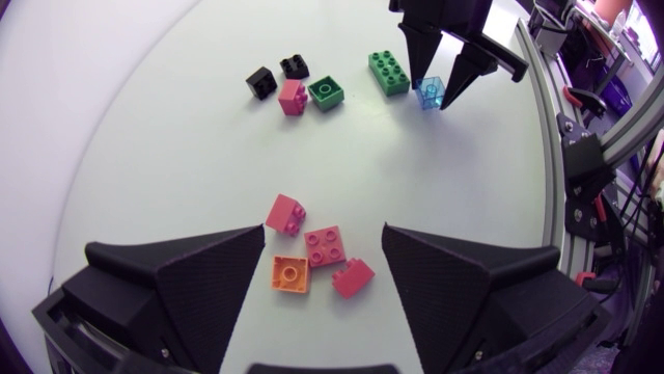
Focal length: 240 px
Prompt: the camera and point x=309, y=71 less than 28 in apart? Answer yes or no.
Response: Yes

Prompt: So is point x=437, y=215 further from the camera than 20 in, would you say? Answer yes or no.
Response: No

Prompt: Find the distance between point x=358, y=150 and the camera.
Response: About 9.8 in

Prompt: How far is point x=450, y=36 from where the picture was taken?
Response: About 12.1 in

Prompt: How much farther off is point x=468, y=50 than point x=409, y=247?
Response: About 2.7 in

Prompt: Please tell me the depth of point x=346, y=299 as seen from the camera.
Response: About 7.6 in

